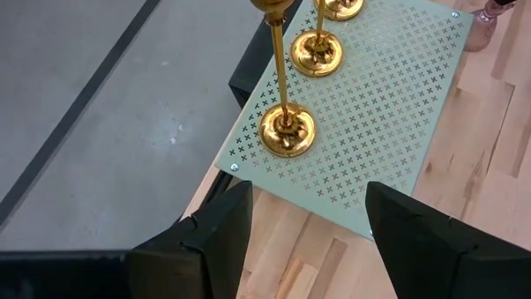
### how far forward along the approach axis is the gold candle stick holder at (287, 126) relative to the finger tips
Approximately 0.217 meters.

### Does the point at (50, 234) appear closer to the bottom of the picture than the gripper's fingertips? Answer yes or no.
Yes.

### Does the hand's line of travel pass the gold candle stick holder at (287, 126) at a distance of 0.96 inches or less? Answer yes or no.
no

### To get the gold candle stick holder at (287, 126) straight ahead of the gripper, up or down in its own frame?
Down.

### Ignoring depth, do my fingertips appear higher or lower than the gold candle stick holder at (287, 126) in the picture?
Lower.

